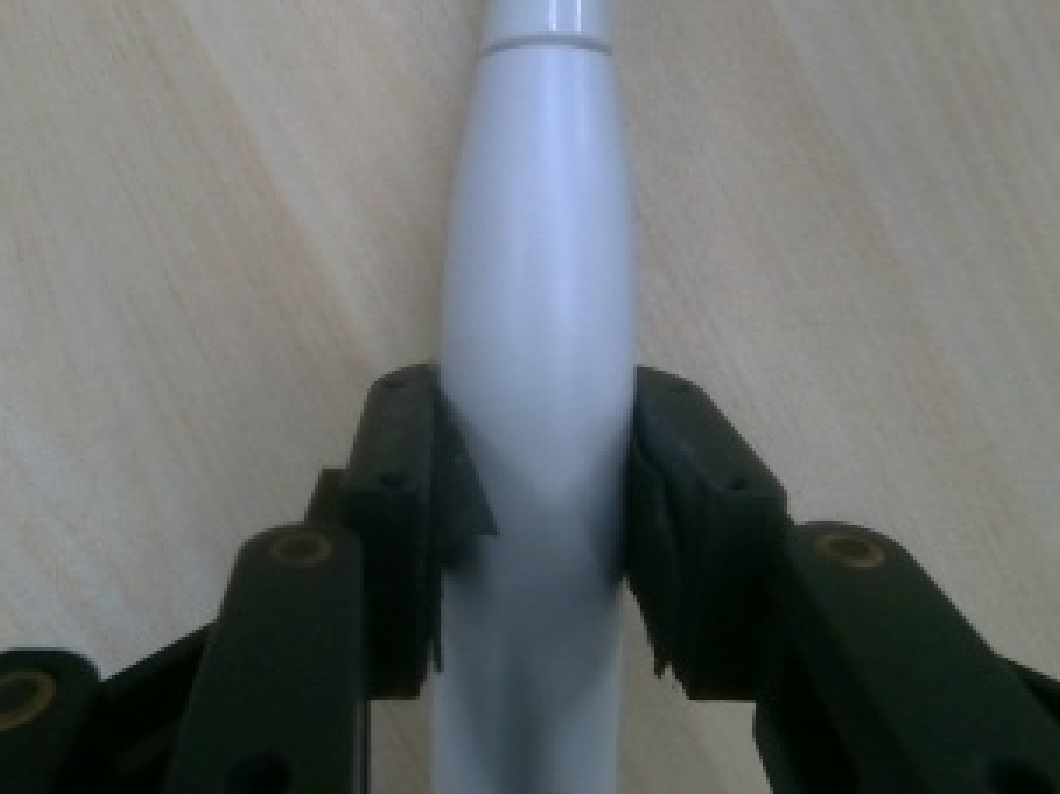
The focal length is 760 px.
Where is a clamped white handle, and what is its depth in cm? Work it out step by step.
Pixel: (540, 306)
Opposite edges: (441, 372), (630, 376)
Apparent size = sqrt((630 - 441)**2 + (376 - 372)**2) = 189 px
Actual size ~ 2.2 cm
Distance = focal length * actual size / apparent size = 760 * 2.2 / 189 = 8.8 cm
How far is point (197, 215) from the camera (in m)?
0.119
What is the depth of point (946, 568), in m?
0.125
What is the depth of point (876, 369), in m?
0.123
